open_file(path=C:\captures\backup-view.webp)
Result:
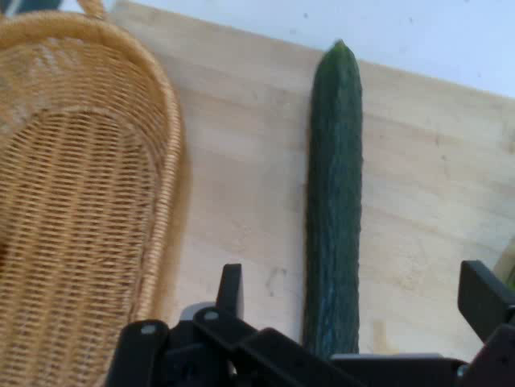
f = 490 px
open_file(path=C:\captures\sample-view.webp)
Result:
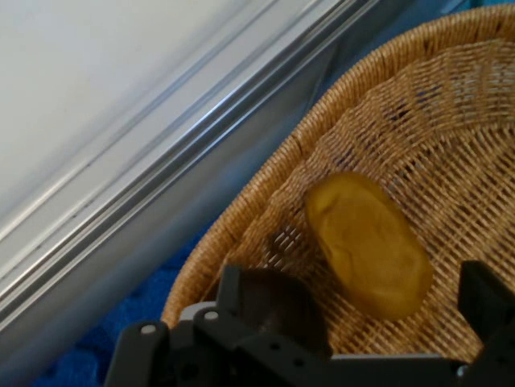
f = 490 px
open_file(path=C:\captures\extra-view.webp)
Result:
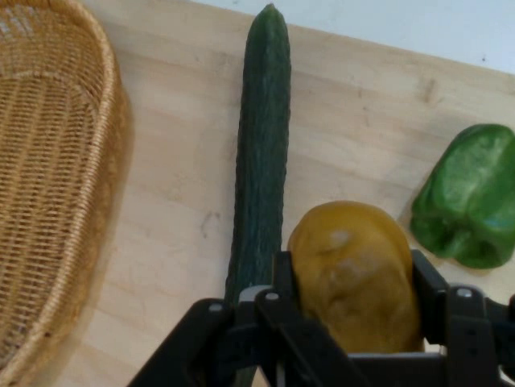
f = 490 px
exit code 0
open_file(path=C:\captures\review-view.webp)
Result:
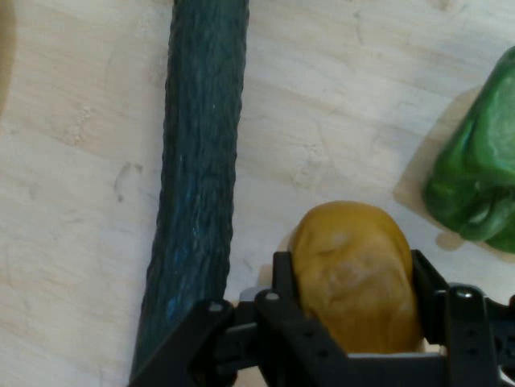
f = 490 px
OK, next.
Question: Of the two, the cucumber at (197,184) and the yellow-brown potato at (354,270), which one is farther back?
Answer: the cucumber

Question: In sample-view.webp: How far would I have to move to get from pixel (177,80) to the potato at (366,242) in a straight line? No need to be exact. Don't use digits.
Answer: two hundred forty-eight millimetres

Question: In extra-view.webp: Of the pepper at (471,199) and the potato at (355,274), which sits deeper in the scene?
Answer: the pepper

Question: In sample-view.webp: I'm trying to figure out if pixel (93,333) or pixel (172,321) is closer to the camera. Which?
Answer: pixel (172,321)

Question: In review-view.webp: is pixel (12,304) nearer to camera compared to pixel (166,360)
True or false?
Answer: false

